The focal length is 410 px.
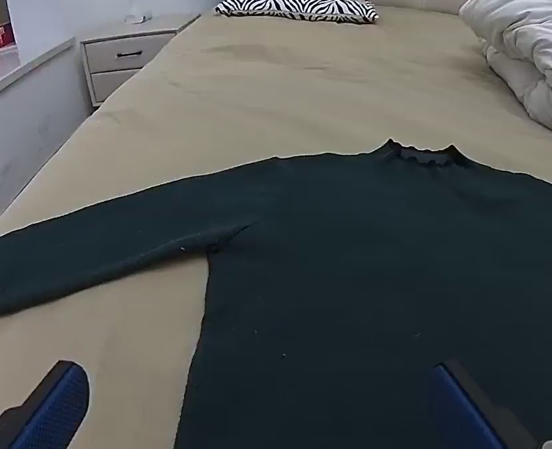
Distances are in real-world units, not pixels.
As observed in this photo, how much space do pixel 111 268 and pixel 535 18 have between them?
33.56 inches

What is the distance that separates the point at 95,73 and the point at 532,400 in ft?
6.707

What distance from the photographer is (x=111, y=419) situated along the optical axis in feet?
0.788

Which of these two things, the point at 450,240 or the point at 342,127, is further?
the point at 342,127

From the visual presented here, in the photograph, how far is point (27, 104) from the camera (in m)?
1.389

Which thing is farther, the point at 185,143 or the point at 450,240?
the point at 185,143

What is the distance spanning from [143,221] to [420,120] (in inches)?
18.12

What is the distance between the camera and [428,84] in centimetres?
78.1

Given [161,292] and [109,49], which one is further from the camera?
[109,49]

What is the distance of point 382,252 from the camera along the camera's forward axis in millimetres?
375

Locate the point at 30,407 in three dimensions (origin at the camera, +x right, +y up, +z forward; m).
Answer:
(-0.059, -0.044, 0.079)

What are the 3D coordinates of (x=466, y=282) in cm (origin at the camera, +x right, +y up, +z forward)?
(17.5, -5.2, 34.5)

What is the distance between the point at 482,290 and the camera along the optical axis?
33.7 cm

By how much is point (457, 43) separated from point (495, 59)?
31.3 cm

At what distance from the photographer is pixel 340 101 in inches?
26.53

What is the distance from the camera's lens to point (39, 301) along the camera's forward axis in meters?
0.325

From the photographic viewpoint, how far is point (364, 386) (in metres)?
0.266

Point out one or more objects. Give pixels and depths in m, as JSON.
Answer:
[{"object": "nightstand", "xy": [129, 54], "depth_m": 1.694}]
